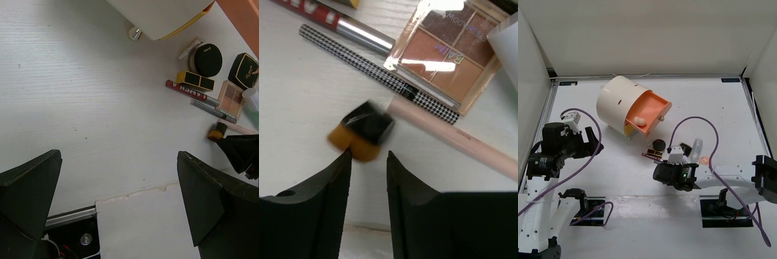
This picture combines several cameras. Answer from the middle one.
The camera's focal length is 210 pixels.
| the brush located at (362, 130) ahead of fingertips along the approach axis (cm) | 1 |
